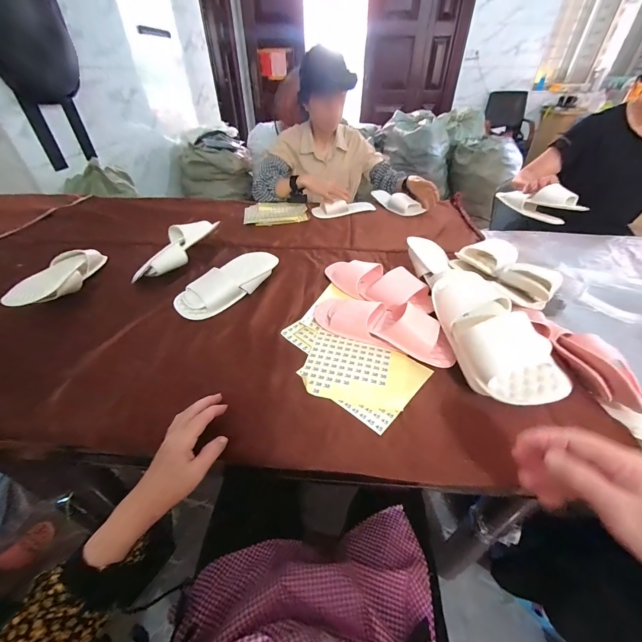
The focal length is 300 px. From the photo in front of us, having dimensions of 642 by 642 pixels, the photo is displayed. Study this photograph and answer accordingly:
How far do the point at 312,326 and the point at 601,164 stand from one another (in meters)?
1.508

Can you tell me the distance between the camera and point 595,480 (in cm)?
23.3

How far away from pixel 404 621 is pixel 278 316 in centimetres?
50.8

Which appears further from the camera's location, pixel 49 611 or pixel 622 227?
pixel 622 227

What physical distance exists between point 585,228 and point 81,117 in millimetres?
2539

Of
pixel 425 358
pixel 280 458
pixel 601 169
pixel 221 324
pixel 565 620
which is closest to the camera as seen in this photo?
pixel 280 458

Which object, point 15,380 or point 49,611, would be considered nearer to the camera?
point 49,611

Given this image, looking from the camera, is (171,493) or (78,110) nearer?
(171,493)

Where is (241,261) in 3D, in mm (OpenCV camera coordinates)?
(-180, -136, 670)

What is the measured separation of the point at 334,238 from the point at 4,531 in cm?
137.0

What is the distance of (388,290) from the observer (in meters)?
0.609

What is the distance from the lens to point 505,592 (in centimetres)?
88.5

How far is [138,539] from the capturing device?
1.047ft

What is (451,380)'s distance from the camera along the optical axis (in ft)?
1.547

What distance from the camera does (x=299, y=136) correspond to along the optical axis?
113.2cm

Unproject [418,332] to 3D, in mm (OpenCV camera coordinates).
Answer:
(159, 18, 480)

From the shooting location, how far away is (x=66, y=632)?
274 mm

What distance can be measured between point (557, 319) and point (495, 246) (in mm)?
301

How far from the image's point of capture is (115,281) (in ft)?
2.688

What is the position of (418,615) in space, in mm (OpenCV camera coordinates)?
(139, 420, 421)

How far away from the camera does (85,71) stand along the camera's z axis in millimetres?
1452

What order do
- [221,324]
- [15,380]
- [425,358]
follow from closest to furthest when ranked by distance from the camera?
[425,358], [221,324], [15,380]

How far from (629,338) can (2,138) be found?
7.115ft
